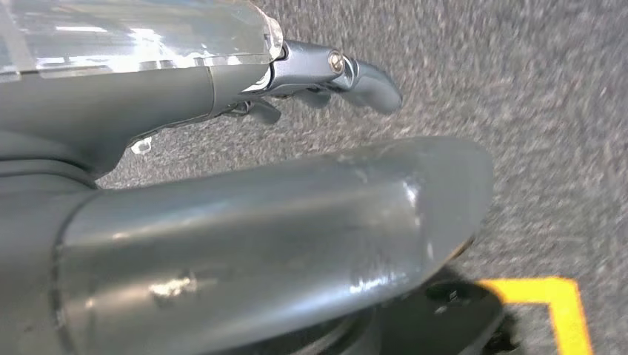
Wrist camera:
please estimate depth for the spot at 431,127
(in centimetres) 51.3
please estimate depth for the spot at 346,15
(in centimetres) 53.9
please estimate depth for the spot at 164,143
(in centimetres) 72.2
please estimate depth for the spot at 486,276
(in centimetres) 51.0
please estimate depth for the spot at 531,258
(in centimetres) 48.3
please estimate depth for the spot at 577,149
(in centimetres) 44.5
